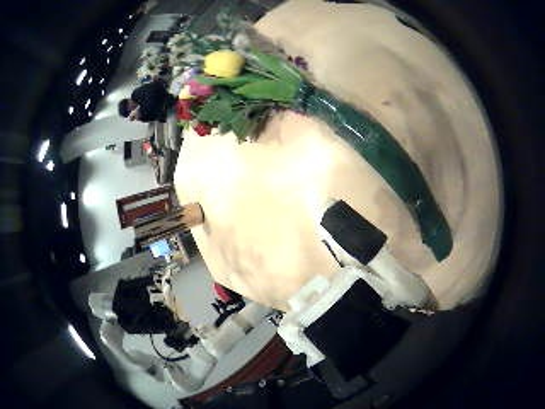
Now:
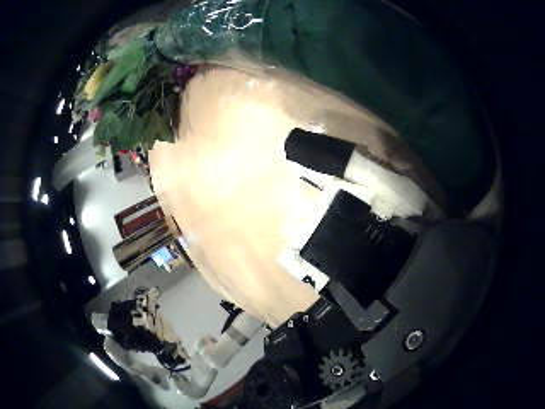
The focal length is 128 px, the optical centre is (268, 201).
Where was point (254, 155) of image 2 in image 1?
[323, 160]
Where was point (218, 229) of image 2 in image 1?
[272, 206]
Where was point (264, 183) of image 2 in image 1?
[326, 173]
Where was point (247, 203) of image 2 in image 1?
[310, 185]
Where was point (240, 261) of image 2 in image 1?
[283, 233]
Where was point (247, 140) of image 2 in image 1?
[321, 152]
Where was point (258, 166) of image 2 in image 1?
[324, 165]
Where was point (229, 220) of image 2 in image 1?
[288, 198]
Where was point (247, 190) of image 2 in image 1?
[313, 177]
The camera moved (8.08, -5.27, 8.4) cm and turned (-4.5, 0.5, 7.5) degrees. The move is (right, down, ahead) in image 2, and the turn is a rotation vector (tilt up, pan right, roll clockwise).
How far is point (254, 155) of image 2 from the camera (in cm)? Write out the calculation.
Same point in image 1: (323, 160)
Lens distortion: small
Corrected for the turn = (323, 160) rotated by (4.5, -0.5, -7.5) degrees = (317, 142)
Disparity in x = 317 − 254 = 63 px
Pixels from centre = 317 − 268 = 49 px
Depth = (focal length × move right − pixels from centre × move ahead) / disparity = (128 × 8.08 − 49 × 8.4) / 63 = (1034.24 − 411.6) / 63 = 622.64 / 63 = 9.9 cm
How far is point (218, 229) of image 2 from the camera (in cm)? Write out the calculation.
Same point in image 1: (272, 206)
Lens distortion: small
Corrected for the turn = (272, 206) rotated by (4.5, -0.5, -7.5) degrees = (271, 195)
Disparity in x = 271 − 218 = 53 px
Pixels from centre = 271 − 268 = 3 px
Depth = (focal length × move right − pixels from centre × move ahead) / disparity = (128 × 8.08 − 3 × 8.4) / 53 = (1034.24 − 25.2) / 53 = 1009.04 / 53 = 19.0 cm
